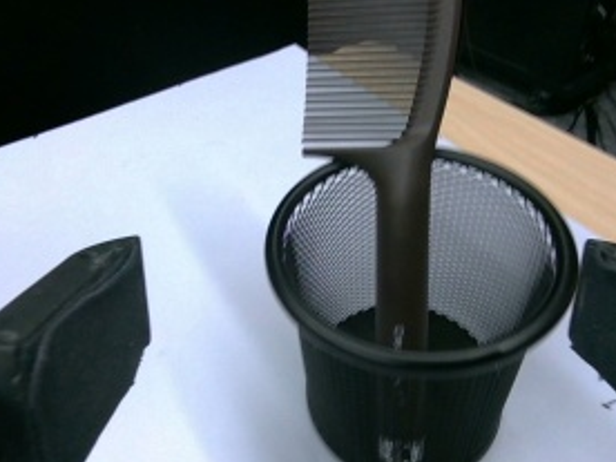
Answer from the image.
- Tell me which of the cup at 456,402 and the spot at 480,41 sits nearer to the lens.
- the cup at 456,402
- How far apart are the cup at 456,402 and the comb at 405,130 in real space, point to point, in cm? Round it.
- 8cm
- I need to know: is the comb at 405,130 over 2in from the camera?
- yes
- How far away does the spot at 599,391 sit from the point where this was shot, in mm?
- 200mm
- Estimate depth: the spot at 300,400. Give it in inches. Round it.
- 8in
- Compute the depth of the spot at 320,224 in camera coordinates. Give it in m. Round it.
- 0.17m
